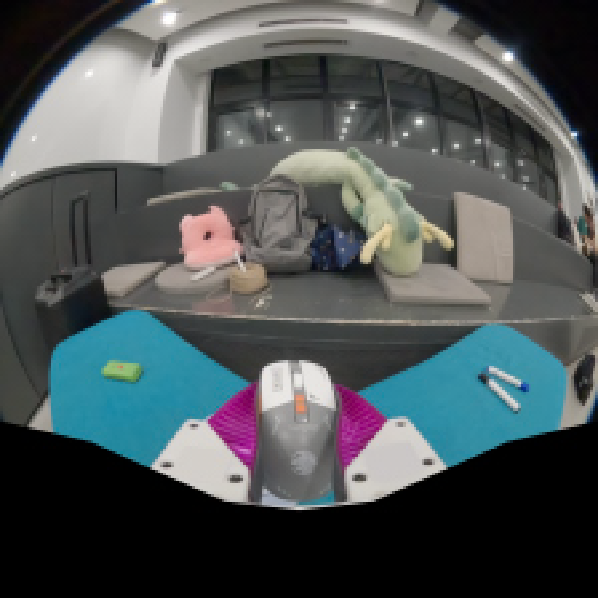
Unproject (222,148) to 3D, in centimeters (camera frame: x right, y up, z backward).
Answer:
(-88.6, 174.0, -219.5)

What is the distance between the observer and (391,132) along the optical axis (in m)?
1.993

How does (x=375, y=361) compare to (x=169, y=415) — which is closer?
(x=169, y=415)

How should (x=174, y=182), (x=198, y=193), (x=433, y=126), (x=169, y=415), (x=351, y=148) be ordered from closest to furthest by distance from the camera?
(x=169, y=415), (x=351, y=148), (x=198, y=193), (x=174, y=182), (x=433, y=126)

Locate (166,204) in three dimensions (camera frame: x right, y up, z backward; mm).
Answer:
(-775, 549, -1127)

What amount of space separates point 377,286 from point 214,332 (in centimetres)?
62.4

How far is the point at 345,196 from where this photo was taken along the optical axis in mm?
1005

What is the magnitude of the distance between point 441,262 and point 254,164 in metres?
1.438

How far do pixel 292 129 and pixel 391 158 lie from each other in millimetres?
1344

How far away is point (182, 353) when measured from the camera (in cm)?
50.0

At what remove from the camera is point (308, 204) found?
1.074 meters

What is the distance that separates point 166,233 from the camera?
120.1 cm

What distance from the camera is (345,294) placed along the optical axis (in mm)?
822

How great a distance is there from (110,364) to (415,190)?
1.959 meters

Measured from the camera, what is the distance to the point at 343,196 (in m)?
1.019

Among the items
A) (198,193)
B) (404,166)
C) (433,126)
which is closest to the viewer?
(198,193)

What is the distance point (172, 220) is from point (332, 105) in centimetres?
220.8

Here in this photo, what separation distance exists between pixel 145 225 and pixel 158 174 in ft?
2.307

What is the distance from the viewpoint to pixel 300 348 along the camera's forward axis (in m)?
0.696

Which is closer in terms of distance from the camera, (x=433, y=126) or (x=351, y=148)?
(x=351, y=148)

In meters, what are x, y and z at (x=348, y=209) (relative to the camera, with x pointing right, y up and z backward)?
(0.228, 0.411, -1.016)

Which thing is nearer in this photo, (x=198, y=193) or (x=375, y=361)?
(x=375, y=361)

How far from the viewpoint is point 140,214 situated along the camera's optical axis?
3.788 ft
